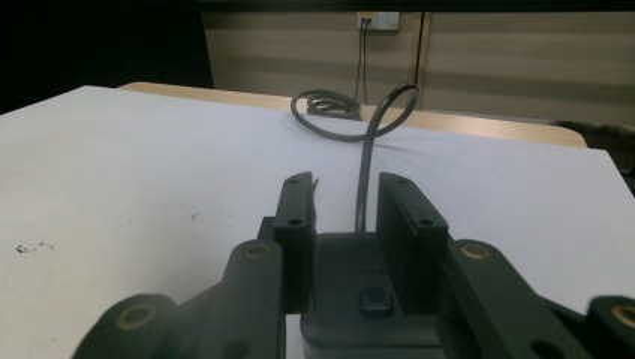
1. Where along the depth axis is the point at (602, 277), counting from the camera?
19.9 cm, roughly.
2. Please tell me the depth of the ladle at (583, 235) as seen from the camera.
I can't find the ladle in this picture.
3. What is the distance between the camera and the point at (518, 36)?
Around 118.5 cm.
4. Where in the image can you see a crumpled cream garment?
No crumpled cream garment in view, so I can't say.
